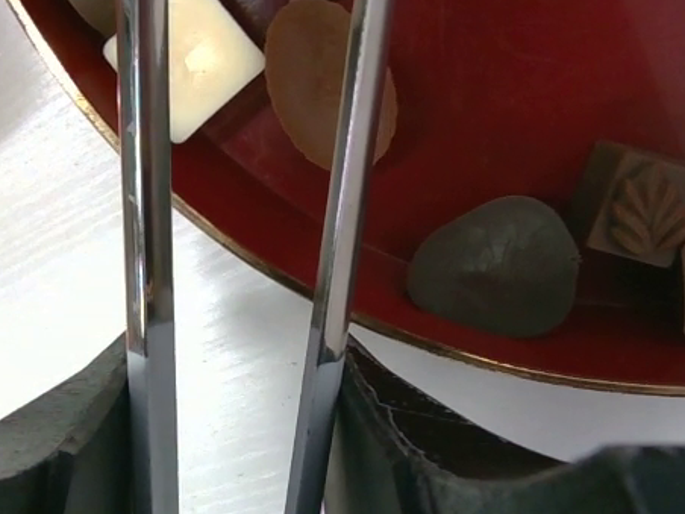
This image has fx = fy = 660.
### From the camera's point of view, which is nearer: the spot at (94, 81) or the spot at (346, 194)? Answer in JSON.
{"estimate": "spot at (346, 194)"}

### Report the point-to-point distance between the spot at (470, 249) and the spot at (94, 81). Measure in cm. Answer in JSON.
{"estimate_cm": 8.8}

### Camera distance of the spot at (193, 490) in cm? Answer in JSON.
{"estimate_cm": 18.9}

